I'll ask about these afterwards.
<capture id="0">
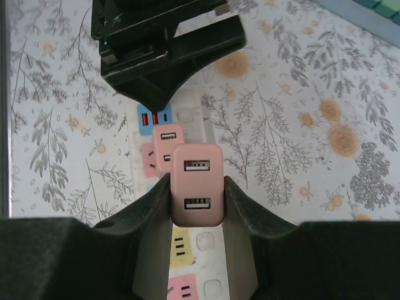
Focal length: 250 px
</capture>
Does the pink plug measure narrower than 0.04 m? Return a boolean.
true
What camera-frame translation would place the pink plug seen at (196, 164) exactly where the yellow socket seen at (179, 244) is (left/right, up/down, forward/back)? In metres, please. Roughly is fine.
0.02 m to the left, then 0.08 m down, then 0.11 m forward
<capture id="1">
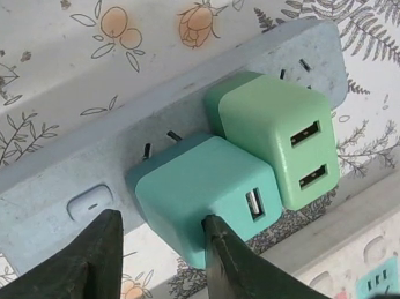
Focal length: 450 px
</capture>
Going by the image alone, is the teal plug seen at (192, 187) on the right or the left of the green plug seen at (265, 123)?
left
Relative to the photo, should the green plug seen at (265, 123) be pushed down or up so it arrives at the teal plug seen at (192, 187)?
down
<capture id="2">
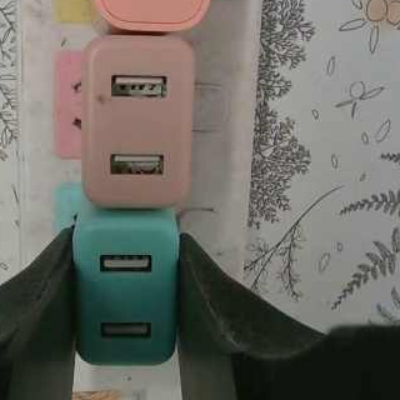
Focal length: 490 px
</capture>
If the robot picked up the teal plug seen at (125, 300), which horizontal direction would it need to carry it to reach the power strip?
right
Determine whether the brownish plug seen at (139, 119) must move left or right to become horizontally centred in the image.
right
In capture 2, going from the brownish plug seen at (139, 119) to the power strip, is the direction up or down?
up
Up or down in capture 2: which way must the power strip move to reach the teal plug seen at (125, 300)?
down
